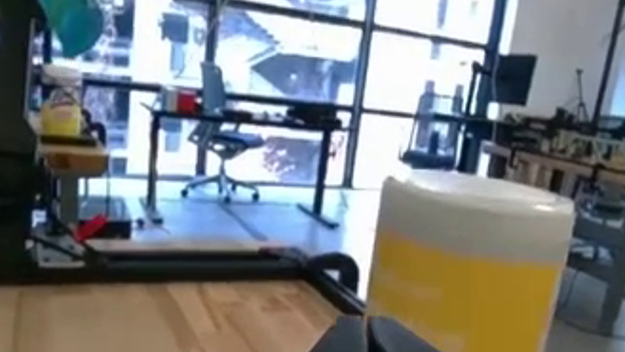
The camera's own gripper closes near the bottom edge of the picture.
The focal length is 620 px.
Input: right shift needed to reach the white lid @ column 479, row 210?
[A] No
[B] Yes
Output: B
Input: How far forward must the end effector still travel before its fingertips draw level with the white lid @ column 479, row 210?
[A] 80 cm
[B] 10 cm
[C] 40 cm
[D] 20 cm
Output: D
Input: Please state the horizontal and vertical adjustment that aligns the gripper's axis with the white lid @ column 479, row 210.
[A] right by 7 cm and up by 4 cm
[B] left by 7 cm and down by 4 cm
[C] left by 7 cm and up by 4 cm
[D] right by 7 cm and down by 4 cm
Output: D
